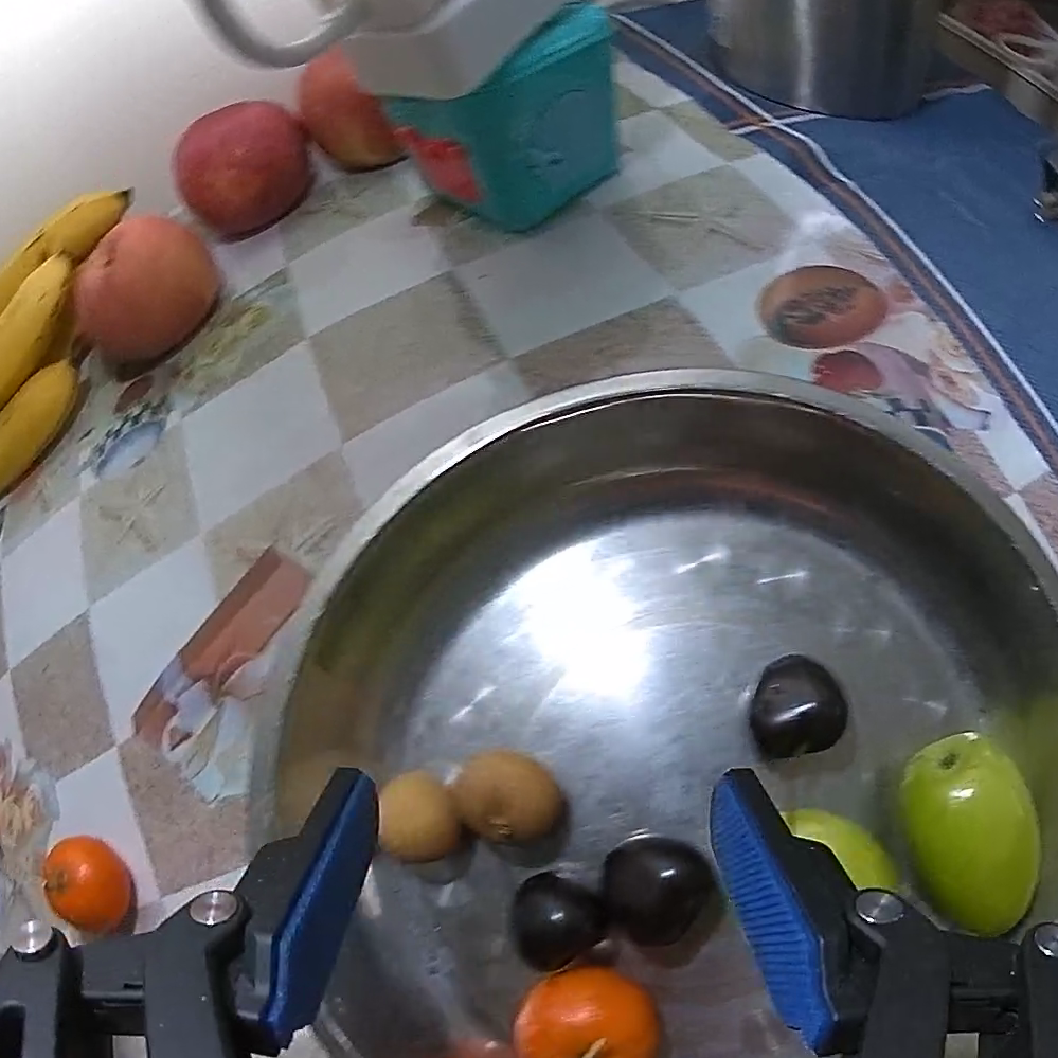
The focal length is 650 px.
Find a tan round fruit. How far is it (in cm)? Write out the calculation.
Position in the image: (509, 795)
Edge pixels: (452, 795), (562, 795)
Size in the image = 562 - 452 = 110 px
True size ≈ 2.8 cm
Depth = focal length · true size / size in the image = 650 · 2.8 / 110 = 16.5 cm
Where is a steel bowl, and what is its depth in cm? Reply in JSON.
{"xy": [580, 586], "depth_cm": 19.1}
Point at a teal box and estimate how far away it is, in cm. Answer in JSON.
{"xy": [509, 150], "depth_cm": 19.3}
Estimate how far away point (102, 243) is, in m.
0.218
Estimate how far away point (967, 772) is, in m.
0.130
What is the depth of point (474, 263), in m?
0.235
